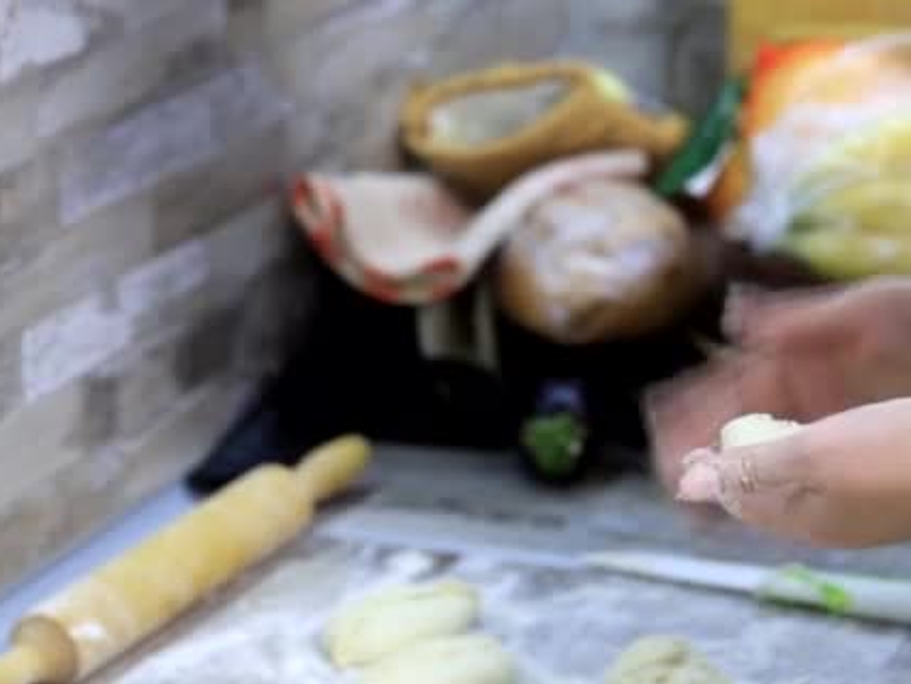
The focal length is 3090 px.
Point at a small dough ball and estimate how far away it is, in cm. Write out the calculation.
Position in the image: (399, 620)
Edges: (324, 644), (476, 595)
Apparent size = √((476 − 324)² + (644 − 595)²) = 160 px
Physical size ≈ 8.1 cm
Distance = focal length × physical size / apparent size = 3090 × 8.1 / 160 = 156.4 cm
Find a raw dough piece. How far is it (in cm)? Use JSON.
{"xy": [429, 680], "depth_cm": 148.9}
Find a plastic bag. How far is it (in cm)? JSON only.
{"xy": [894, 159], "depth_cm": 178.0}
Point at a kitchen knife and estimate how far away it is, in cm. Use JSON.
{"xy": [824, 590], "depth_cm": 158.8}
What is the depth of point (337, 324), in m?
1.91
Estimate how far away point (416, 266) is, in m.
1.84
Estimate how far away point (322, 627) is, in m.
1.59
